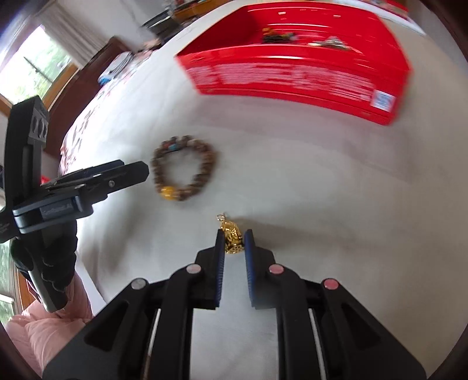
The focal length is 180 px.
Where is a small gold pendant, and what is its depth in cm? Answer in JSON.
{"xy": [232, 238], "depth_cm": 12.8}
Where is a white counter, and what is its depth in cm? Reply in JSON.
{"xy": [321, 190], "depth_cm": 12.6}
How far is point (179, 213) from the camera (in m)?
0.161
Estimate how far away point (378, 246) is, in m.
0.096
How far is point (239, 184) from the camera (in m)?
0.151
